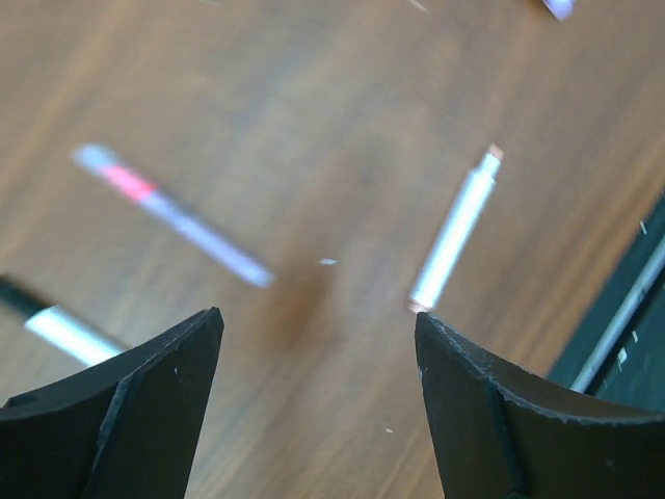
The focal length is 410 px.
depth of point 7,157
(1) 0.143 m (2) 0.212 m (3) 0.316 m
2
Point 594,374 and point 180,406: which is further from the camera?
(1) point 594,374 (2) point 180,406
1
Work out how far point 288,412 is from the camera's viewpoint.
(1) 0.239 m (2) 0.111 m (3) 0.515 m
1
farther from camera: point 54,314 than point 579,45?
(1) Yes (2) No
2
For this image, determine the depth of point 23,273.
(1) 0.128 m (2) 0.076 m (3) 0.215 m (4) 0.045 m
3
Report the point-to-point distance between point 7,157 and point 23,273.
(1) 0.062 m (2) 0.095 m
1
distance from point 579,45 to point 180,406?
(1) 0.493 m (2) 0.303 m (3) 0.187 m (4) 0.801 m
2
How far off is point 54,314 from point 288,412?
(1) 0.139 m (2) 0.020 m (3) 0.073 m (4) 0.039 m
1
